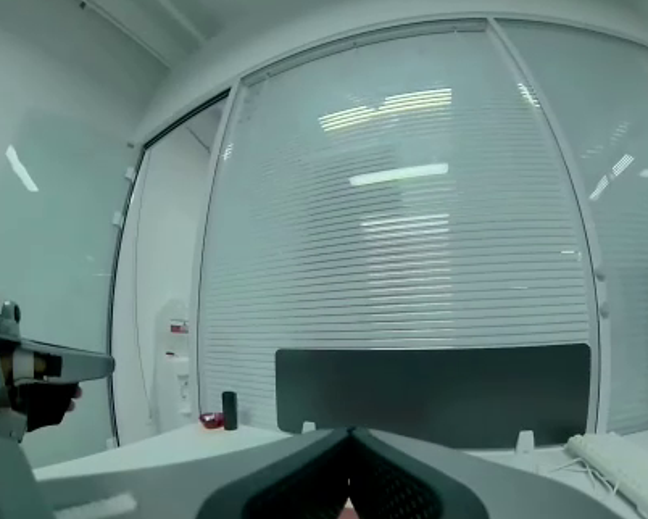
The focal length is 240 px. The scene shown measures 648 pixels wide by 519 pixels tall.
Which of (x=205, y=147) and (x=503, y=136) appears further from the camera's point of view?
(x=205, y=147)

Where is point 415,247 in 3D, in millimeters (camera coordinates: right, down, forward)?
(230, -36, 601)

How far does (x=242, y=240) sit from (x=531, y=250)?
0.861 m

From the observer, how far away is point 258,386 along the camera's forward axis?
2.206ft

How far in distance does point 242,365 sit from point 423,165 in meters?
0.810

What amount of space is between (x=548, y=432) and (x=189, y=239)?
8.526 feet

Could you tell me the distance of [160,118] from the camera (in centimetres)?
150.9

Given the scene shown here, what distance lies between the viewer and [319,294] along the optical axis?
671mm

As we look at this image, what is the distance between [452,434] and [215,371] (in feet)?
2.478

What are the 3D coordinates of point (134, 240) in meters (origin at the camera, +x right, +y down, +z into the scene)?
(-1.459, -0.197, 1.699)

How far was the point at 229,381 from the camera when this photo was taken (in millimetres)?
723

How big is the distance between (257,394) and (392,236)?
0.612m

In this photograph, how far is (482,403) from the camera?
0.399 metres

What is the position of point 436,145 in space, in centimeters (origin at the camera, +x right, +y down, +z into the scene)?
(31.5, -34.3, 66.1)

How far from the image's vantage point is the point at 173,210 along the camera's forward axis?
6.757ft

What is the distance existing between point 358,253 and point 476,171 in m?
0.397

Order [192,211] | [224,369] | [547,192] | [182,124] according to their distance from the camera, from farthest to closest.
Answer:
[192,211] > [182,124] > [224,369] > [547,192]

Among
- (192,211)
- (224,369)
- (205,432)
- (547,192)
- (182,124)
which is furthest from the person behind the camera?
(192,211)

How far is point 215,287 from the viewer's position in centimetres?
84.7

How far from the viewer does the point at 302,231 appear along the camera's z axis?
754 mm

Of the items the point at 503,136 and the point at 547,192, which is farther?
the point at 503,136

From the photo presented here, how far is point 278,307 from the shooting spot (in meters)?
0.716

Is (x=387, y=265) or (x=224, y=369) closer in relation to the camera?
(x=387, y=265)
